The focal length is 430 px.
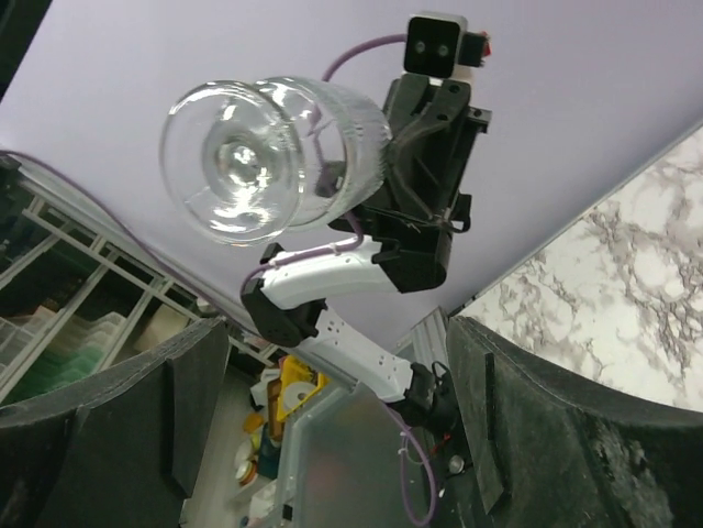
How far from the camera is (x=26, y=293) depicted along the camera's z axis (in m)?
2.17

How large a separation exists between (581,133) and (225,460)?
2.50 metres

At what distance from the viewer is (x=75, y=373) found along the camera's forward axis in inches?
83.86

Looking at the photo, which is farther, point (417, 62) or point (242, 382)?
point (242, 382)

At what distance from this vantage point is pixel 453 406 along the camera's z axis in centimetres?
74.9

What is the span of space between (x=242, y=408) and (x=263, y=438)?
509 mm

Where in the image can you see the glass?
[264,154]

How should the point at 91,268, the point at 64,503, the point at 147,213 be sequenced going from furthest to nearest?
the point at 91,268
the point at 147,213
the point at 64,503

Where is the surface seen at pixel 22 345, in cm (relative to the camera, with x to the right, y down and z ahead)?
(-155.3, 37.2, 199.3)

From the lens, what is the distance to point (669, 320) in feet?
1.92

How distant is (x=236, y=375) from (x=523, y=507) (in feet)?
9.94

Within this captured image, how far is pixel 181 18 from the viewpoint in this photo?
696 mm

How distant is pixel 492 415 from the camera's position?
0.10m

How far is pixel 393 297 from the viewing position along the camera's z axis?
998 mm

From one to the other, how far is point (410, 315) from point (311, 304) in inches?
18.35

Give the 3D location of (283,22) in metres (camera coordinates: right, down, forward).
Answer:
(-0.115, -0.398, 0.699)

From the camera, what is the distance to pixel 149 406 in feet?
0.29

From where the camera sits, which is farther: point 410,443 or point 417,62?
point 410,443
